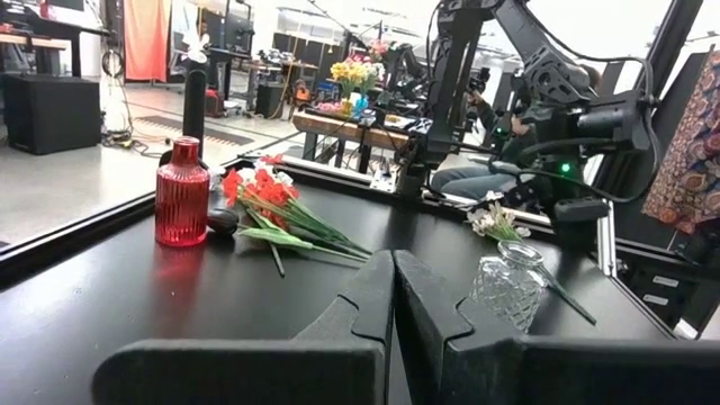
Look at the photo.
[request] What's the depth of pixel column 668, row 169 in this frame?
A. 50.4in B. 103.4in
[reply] B
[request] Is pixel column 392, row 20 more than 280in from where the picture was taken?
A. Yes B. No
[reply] B
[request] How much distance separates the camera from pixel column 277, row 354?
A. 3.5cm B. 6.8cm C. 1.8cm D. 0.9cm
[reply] A
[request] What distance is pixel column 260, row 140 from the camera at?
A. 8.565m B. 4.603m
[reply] B
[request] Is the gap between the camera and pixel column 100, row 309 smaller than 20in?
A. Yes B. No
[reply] A
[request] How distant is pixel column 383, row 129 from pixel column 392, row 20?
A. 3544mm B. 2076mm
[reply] A
